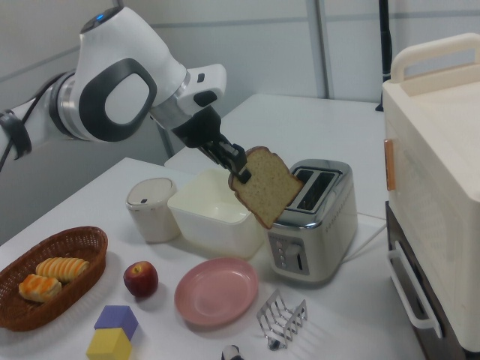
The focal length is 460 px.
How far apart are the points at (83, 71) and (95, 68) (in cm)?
1.7
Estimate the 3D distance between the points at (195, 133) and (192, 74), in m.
0.088
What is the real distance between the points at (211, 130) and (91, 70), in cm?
20.5
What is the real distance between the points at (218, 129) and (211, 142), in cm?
2.4
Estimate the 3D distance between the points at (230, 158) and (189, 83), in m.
0.134
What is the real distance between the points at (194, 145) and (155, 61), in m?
0.152
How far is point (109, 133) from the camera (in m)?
0.587
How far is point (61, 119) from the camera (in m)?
0.617
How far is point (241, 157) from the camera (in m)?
0.739
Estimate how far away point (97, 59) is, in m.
0.580
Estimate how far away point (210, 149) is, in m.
0.743
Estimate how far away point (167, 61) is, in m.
0.638
